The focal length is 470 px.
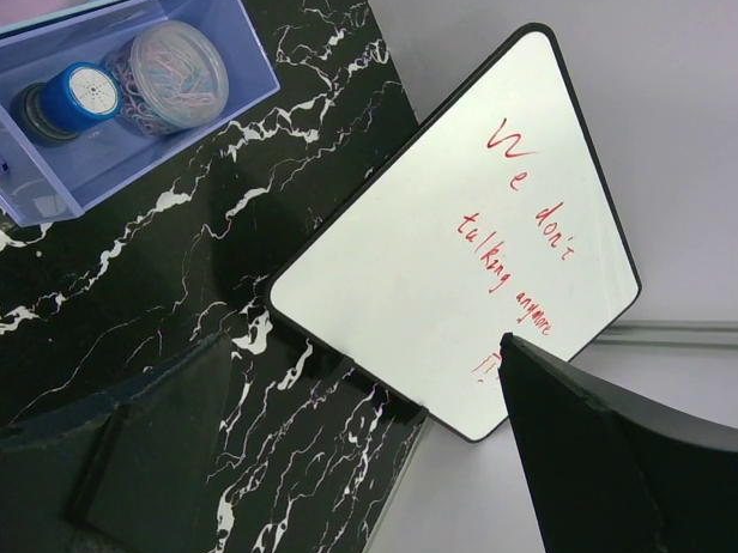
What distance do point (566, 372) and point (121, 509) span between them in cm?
9.5

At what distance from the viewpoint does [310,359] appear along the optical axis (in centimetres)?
43.1

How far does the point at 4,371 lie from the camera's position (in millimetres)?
251

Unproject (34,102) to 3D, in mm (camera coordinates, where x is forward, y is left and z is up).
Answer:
(243, 175, 91)

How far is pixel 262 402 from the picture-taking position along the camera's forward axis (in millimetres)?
386

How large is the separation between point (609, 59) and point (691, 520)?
19.66 inches

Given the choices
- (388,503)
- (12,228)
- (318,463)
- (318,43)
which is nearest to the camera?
(12,228)

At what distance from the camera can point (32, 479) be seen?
62 mm

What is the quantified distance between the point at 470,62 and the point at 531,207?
0.20 m

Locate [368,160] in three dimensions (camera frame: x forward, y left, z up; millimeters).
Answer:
(512, 1, 125)

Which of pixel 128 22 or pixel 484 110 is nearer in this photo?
pixel 128 22

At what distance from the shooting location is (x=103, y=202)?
0.974ft

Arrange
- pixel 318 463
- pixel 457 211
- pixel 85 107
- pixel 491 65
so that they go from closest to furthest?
pixel 85 107 → pixel 491 65 → pixel 457 211 → pixel 318 463

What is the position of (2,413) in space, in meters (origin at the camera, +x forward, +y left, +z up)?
(0.250, 0.199, -0.074)

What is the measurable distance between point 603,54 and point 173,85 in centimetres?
39.8

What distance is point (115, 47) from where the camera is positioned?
299mm

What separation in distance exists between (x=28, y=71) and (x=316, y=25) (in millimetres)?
273

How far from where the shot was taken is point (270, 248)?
0.40 metres

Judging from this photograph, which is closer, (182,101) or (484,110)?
(182,101)

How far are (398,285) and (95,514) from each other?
13.61 inches

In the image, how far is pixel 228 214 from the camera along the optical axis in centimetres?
36.9

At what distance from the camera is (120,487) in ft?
0.27

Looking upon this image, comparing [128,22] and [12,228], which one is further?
[128,22]
